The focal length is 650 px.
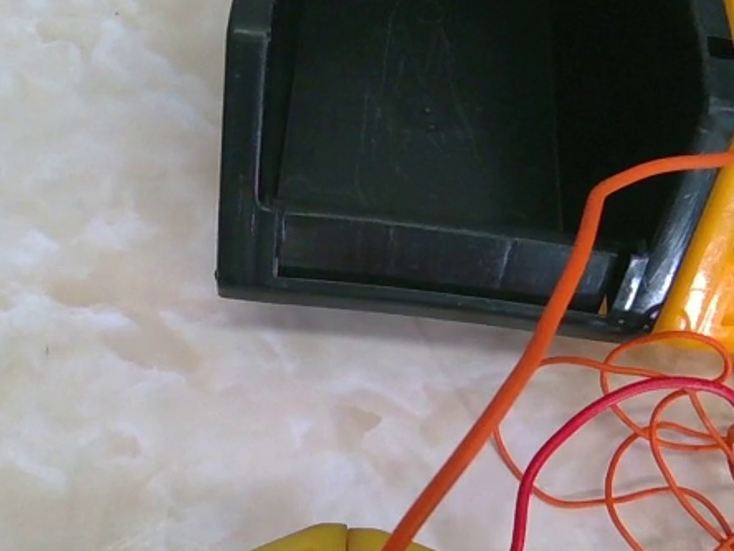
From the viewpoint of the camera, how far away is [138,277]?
0.650 ft

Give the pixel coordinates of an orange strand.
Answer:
[491,421]

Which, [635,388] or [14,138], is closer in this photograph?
[635,388]

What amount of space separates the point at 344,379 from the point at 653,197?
0.10m

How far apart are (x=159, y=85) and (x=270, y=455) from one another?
0.14 metres

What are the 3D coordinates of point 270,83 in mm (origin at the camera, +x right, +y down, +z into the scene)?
(-23, -45, 156)

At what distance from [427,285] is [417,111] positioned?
8.9 cm

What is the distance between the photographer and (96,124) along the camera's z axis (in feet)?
0.72

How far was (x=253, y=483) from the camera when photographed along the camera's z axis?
0.580ft

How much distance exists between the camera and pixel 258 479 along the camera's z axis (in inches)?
6.99

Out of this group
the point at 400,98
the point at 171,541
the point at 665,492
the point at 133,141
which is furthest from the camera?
the point at 400,98

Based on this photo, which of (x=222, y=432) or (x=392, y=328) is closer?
(x=222, y=432)

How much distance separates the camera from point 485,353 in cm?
20.5

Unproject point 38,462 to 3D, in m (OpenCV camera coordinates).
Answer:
(-0.090, 0.051, 0.170)

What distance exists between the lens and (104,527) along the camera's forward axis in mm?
166

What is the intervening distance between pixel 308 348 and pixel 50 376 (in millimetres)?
75

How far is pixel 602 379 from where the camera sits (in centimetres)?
20.5

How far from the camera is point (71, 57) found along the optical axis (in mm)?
230
